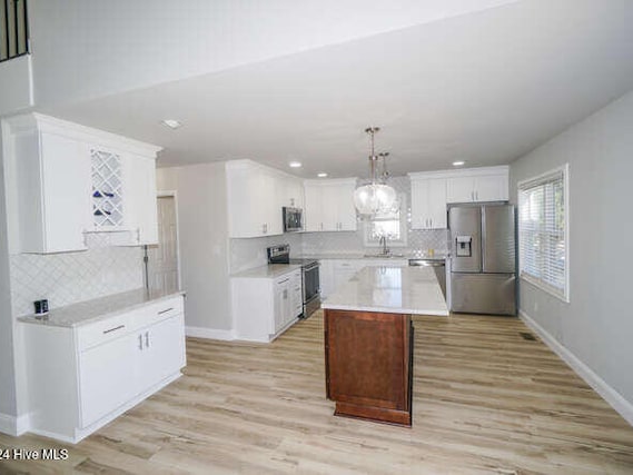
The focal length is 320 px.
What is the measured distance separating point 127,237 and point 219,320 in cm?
182

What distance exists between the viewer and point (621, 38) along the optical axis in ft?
5.27

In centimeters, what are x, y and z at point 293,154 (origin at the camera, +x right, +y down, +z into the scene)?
(-29, -104, 401)

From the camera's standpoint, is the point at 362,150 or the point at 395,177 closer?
the point at 362,150

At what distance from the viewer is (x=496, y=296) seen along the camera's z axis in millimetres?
5060

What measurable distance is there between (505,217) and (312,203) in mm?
3375

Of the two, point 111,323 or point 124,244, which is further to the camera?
point 124,244

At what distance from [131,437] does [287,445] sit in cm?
118

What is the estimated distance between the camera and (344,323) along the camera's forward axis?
2.58 m

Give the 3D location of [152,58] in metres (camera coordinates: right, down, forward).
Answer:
(-0.99, -1.09, 1.97)

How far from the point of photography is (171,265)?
504cm

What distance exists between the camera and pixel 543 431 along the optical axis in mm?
2325

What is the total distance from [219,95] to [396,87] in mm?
1166

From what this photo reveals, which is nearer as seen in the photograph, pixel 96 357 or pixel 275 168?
pixel 96 357

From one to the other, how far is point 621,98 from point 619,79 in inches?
17.7

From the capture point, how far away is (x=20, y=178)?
254cm

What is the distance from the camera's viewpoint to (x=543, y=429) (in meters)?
2.34

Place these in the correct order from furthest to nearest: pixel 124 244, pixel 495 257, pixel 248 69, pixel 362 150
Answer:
pixel 495 257 → pixel 362 150 → pixel 124 244 → pixel 248 69

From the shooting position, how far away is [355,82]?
6.59 feet

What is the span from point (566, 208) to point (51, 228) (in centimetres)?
472

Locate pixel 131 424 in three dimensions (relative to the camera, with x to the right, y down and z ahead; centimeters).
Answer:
(-147, 149, 260)

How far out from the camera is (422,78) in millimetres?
1971

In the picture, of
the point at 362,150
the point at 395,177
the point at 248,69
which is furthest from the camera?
the point at 395,177
